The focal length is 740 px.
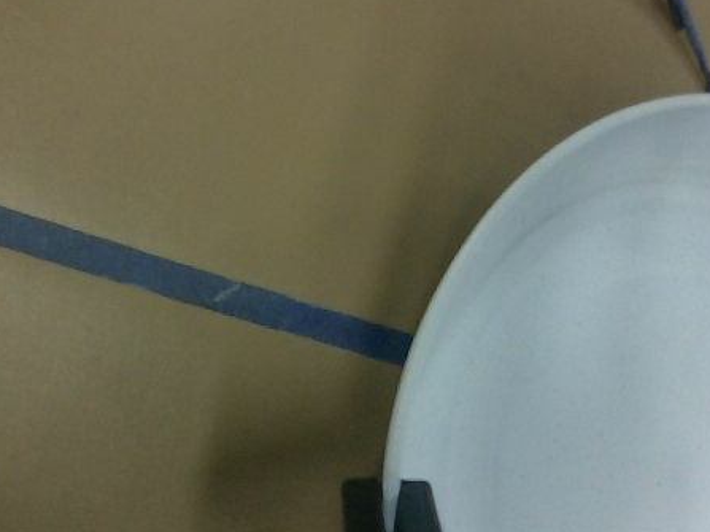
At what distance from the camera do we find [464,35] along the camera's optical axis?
21.8cm

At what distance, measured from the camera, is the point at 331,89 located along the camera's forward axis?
0.21 metres

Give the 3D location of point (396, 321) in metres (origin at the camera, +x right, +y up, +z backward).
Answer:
(0.012, -0.016, -0.213)

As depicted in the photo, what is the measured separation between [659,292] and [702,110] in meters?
0.06

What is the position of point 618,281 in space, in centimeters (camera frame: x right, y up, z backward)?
(7.6, -0.5, -21.5)

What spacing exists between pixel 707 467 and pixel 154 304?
0.17 metres

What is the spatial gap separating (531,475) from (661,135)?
0.326 feet

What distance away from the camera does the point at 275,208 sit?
20.4 cm

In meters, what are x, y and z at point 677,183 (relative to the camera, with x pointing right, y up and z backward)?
(0.090, 0.023, -0.209)

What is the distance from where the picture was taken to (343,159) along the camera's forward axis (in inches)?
8.22

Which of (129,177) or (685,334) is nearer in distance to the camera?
(129,177)

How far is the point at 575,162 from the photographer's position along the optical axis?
7.61 inches

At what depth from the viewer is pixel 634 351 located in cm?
21.9

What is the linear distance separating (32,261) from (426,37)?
0.13m

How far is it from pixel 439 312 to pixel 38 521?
0.385ft

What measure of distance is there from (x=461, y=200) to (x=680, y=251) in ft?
0.21

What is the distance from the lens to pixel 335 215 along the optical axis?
0.684 feet

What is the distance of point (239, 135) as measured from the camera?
0.659 ft

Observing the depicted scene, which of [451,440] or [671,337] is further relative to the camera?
[671,337]

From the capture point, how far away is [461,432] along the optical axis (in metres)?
0.20
